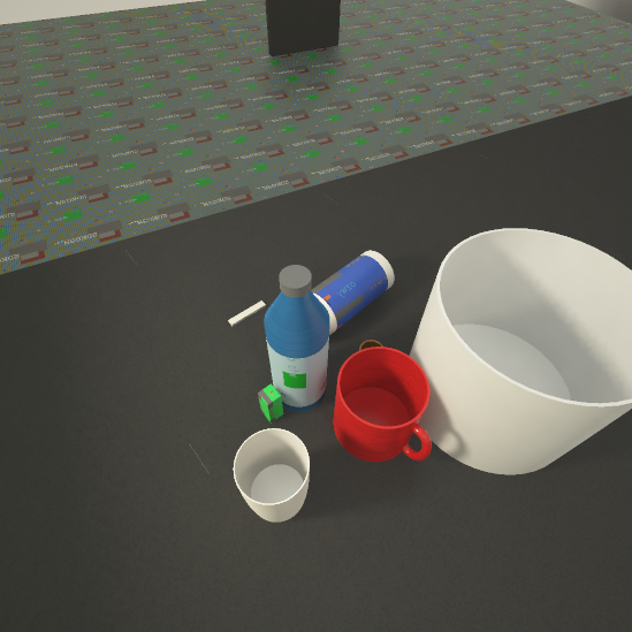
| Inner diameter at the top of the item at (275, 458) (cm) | 7.0 |
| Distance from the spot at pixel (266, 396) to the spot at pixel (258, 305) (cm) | 18.8 |
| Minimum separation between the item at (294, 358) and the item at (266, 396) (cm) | 0.5 |
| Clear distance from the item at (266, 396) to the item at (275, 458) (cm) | 4.9 |
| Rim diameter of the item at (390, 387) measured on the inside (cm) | 9.4 |
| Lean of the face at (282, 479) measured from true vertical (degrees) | 90 |
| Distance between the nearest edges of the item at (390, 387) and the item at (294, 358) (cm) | 2.1 |
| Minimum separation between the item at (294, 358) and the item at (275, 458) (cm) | 6.4 |
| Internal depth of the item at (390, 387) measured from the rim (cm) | 9.1 |
